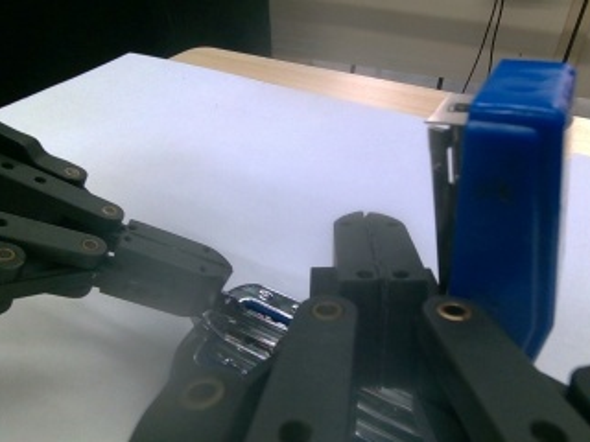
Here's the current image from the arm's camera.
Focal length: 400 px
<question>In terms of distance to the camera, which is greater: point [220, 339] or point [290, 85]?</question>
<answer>point [290, 85]</answer>
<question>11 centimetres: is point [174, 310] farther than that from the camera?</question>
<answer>yes</answer>
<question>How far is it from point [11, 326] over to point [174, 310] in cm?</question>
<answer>approx. 10.5 centimetres</answer>
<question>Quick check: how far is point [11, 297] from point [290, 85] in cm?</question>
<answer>approx. 36.0 centimetres</answer>
